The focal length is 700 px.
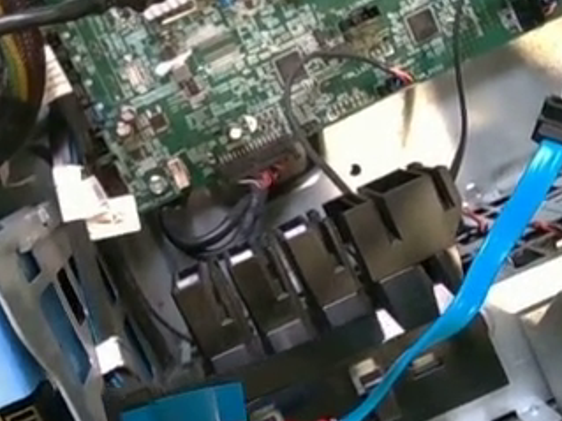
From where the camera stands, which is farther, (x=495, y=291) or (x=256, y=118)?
(x=256, y=118)

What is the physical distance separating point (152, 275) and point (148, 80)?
0.088m

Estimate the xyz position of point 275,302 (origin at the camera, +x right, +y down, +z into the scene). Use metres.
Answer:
(-0.002, 0.030, 0.234)

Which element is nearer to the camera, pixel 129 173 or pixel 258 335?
pixel 258 335

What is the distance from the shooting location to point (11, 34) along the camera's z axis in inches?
8.16

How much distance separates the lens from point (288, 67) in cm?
29.8

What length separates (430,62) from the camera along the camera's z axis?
1.009 ft

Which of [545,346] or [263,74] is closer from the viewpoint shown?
[545,346]

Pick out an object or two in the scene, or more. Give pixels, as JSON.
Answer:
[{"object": "blue data cable", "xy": [471, 296]}]

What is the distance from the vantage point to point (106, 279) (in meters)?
0.269

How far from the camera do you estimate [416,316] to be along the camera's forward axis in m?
0.235

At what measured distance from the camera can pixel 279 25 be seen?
0.968 feet

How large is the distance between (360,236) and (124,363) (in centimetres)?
8.7

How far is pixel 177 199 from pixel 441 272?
12.0 cm

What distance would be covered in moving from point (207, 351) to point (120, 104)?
11.7 cm

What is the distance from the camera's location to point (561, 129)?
0.196 meters

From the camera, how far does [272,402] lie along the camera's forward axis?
232 mm

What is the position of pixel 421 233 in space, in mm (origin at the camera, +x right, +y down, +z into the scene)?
(45, 7, 237)
